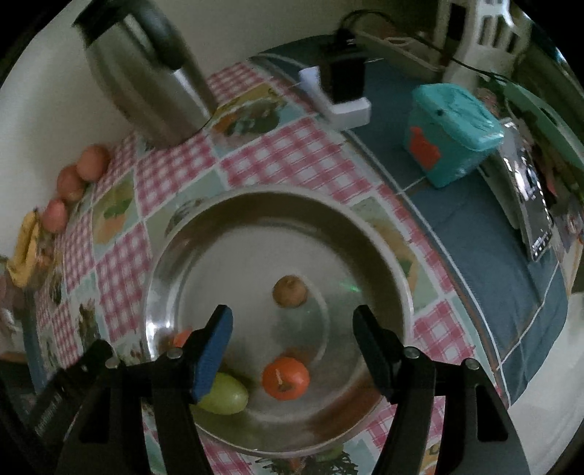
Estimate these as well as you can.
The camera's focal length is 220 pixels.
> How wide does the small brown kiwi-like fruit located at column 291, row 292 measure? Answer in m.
0.026 m
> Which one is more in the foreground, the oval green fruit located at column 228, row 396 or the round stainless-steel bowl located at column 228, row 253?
the oval green fruit
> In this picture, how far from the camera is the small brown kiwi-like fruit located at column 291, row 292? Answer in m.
0.165 m
